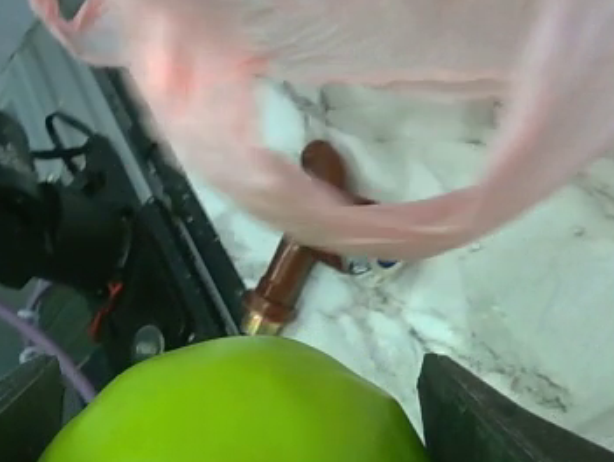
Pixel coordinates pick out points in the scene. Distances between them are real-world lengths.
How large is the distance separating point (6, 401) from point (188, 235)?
0.33 metres

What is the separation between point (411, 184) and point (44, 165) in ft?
1.10

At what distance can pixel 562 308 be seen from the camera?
0.928 feet

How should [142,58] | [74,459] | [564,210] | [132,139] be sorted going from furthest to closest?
1. [132,139]
2. [564,210]
3. [142,58]
4. [74,459]

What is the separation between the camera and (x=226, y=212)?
1.379ft

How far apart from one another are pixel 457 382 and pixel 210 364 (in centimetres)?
4.4

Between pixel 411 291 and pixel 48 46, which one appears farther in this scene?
pixel 48 46

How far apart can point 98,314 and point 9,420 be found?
0.36m

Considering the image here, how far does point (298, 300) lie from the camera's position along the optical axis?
36.3 cm

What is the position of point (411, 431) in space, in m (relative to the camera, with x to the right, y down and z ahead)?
(0.018, 0.035, 0.118)

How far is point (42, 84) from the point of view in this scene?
1.995 feet

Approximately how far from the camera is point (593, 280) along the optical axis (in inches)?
10.96

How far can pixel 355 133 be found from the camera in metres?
0.37

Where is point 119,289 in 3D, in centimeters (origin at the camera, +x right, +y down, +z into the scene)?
(-12.5, 3.9, 45.1)

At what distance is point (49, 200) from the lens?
1.386 ft

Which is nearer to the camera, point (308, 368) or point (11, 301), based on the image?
point (308, 368)

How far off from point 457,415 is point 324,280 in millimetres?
244

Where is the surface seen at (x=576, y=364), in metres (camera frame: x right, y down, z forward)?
(0.107, 0.053, 0.274)

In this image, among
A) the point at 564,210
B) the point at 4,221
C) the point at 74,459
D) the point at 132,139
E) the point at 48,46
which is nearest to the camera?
the point at 74,459

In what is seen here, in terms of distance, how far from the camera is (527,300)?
0.960 feet

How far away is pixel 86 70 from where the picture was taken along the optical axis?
0.57m

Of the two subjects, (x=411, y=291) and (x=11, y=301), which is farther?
(x=11, y=301)

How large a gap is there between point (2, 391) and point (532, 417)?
88mm
